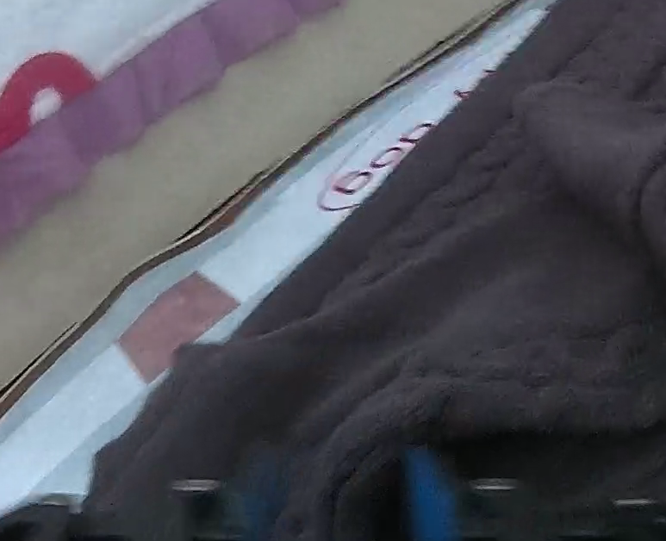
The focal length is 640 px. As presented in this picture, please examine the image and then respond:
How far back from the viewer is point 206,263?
437 millimetres

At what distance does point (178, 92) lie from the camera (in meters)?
0.404

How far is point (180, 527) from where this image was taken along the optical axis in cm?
8.2

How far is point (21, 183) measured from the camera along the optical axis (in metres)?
0.363

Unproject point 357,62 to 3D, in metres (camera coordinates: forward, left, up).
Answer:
(0.469, -0.018, 0.157)

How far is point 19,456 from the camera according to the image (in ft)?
1.201

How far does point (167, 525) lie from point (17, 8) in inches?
14.35

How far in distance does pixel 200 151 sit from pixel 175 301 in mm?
102

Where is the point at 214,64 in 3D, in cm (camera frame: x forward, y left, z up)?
(41.2, 7.9, 13.9)

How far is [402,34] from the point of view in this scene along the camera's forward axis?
1.582 ft

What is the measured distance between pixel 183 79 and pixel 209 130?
4.0 centimetres

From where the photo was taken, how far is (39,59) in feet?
1.157

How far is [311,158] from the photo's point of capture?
1.517ft
